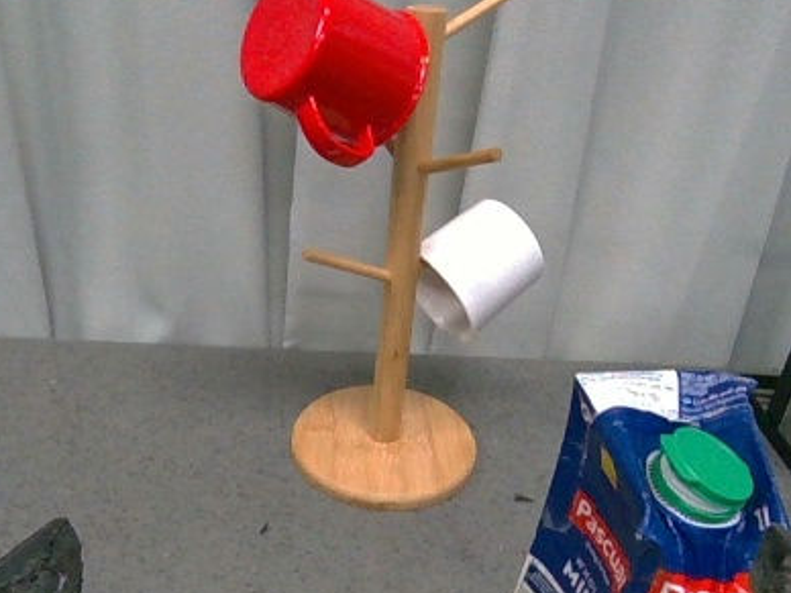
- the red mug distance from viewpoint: 379 millimetres
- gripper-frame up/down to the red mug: 13 millimetres up
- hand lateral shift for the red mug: 4 millimetres to the left
